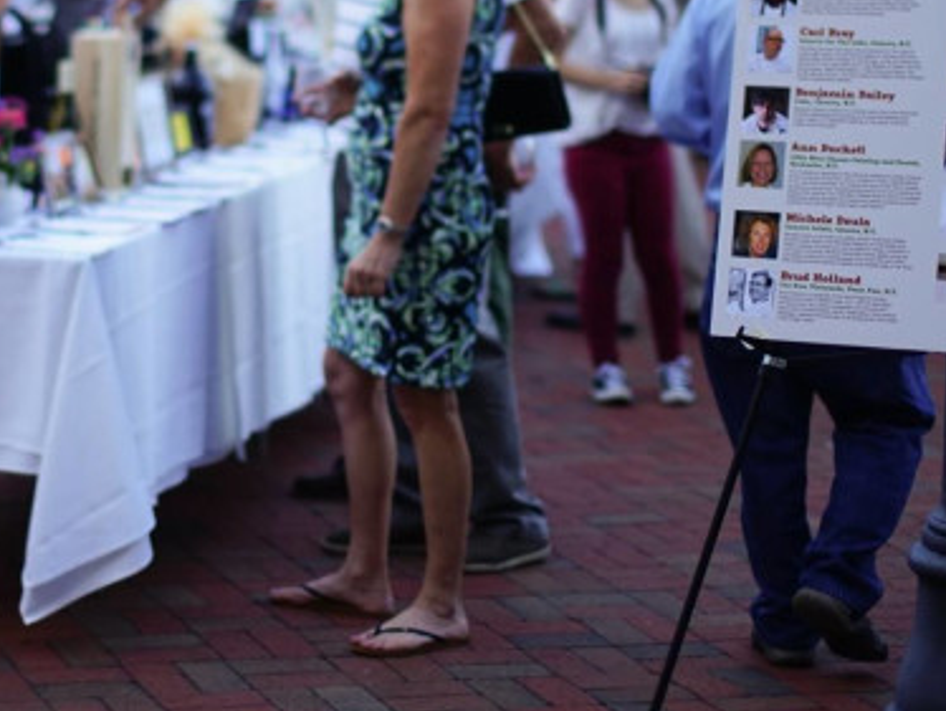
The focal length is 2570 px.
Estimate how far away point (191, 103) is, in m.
7.898
